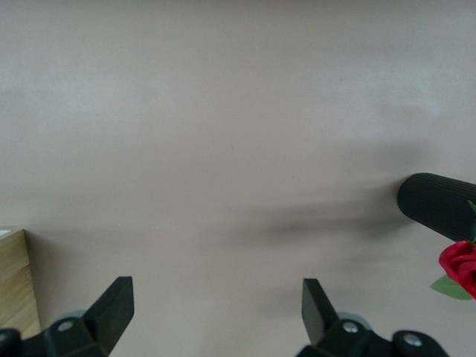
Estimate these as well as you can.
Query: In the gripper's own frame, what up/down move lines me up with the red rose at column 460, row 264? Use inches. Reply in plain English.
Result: Move 1.1 in down.
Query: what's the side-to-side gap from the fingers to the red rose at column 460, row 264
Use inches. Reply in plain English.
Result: 8.4 in right, approximately.
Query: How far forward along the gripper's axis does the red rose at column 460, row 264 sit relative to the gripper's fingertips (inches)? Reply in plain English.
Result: Looks like 3.7 in.
